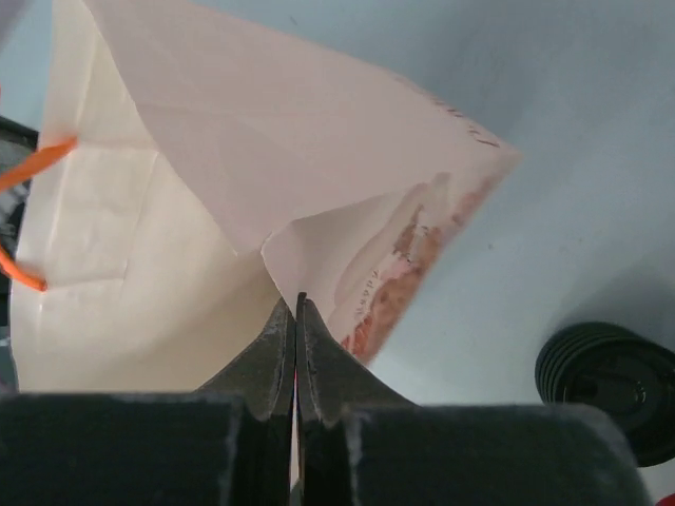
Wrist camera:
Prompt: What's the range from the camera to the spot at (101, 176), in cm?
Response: approx. 16.1 cm

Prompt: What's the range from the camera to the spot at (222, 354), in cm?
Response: approx. 18.5 cm

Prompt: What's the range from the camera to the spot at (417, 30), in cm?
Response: approx. 42.5 cm

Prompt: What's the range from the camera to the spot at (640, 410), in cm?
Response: approx. 33.7 cm

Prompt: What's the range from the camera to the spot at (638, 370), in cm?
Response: approx. 33.2 cm

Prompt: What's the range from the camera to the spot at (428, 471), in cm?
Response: approx. 3.1 cm

